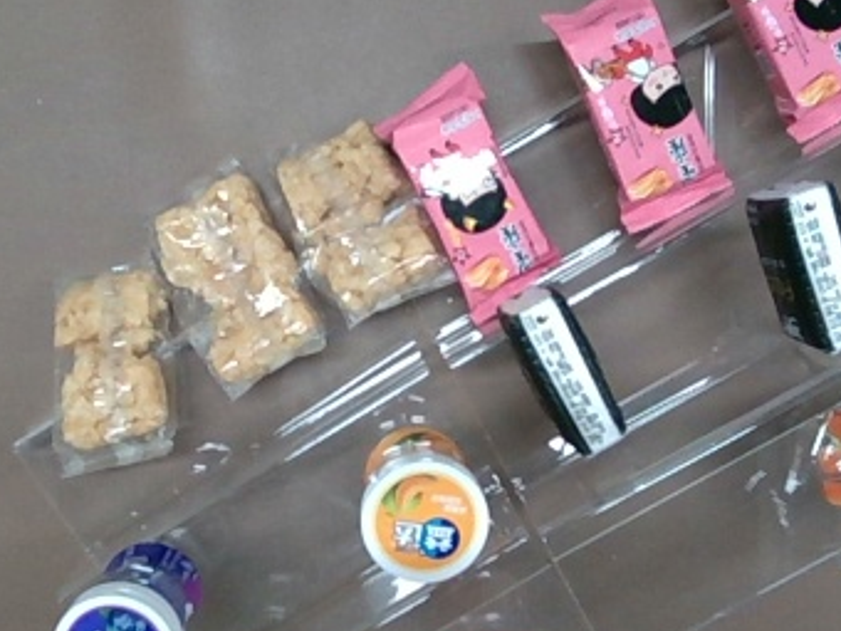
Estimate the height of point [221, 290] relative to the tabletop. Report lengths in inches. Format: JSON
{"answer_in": 1.4}
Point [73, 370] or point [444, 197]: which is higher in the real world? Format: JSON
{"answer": "point [444, 197]"}
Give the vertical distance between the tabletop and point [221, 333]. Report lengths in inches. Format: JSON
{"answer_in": 1.6}
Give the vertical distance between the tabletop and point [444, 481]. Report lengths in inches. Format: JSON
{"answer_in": 6.7}
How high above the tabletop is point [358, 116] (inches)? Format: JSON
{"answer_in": 0.0}
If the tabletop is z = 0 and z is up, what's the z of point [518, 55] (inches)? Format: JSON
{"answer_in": 0.0}
